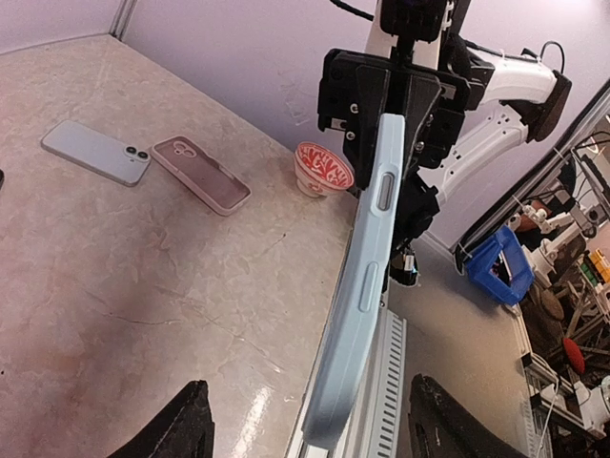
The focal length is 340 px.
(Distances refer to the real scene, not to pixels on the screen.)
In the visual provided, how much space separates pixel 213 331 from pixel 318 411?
0.794ft

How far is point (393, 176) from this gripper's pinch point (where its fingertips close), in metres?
0.09

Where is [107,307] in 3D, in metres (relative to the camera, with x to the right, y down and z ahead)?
(-0.179, 0.070, 0.262)

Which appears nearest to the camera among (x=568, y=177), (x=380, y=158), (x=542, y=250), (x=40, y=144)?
(x=380, y=158)

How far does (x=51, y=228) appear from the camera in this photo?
273 millimetres

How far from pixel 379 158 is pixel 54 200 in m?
0.34

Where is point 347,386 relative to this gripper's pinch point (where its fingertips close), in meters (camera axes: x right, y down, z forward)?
(0.011, -0.003, 0.000)

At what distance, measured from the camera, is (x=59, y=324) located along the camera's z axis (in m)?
0.22

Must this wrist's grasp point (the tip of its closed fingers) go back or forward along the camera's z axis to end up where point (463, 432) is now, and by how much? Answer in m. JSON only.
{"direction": "back", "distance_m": 0.034}

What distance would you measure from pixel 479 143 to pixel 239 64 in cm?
52.0

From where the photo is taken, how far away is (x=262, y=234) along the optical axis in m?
0.45

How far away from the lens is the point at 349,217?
611 millimetres

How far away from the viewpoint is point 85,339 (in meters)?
0.23

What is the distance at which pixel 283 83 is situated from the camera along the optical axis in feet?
2.22

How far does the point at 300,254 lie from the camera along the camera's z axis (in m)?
0.47

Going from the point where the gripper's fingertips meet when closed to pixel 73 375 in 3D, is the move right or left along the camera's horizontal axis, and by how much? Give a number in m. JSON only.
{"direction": "left", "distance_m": 0.185}

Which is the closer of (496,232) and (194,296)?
(194,296)

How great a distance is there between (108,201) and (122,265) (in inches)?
3.48

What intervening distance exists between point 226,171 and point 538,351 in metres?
3.02

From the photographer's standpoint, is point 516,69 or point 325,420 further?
point 516,69

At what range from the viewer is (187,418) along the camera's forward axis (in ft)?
0.24

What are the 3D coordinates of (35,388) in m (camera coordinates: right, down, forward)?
(-0.205, 0.121, 0.177)

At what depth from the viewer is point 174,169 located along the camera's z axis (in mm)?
423

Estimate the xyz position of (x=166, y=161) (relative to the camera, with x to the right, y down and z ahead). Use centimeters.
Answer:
(-18.9, -9.2, 42.4)

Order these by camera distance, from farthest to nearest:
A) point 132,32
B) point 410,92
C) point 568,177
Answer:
point 132,32 > point 568,177 > point 410,92

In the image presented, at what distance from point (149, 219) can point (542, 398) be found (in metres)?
0.77

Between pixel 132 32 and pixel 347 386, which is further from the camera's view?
pixel 132 32
